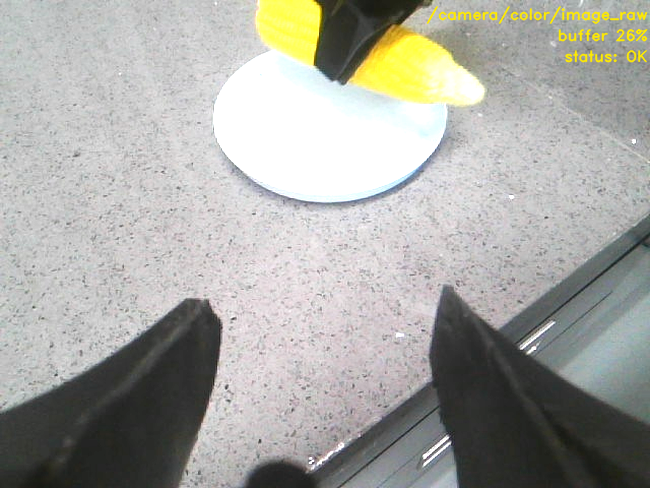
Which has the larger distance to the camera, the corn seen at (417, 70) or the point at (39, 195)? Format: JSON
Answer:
{"result": "point at (39, 195)"}
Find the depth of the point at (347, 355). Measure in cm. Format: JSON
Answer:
{"result_cm": 29}
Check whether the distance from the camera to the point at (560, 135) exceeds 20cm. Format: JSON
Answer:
{"result": true}
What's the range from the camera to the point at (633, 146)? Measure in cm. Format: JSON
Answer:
{"result_cm": 38}
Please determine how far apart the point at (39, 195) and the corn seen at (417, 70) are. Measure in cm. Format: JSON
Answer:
{"result_cm": 29}
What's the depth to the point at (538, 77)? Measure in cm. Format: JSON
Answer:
{"result_cm": 44}
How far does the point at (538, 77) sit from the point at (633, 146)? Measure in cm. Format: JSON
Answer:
{"result_cm": 10}
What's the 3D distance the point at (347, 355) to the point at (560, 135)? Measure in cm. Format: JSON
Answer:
{"result_cm": 25}
